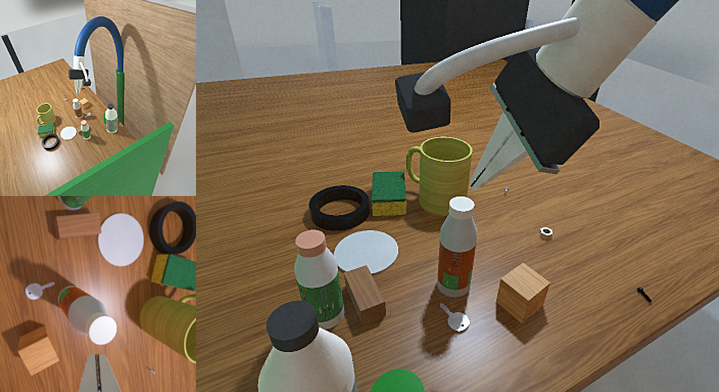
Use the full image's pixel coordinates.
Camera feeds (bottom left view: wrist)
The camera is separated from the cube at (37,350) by 251 mm.
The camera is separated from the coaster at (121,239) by 314 mm.
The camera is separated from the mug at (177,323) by 286 mm.
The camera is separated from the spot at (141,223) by 328 mm.
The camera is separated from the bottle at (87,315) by 186 mm.
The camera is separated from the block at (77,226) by 256 mm.
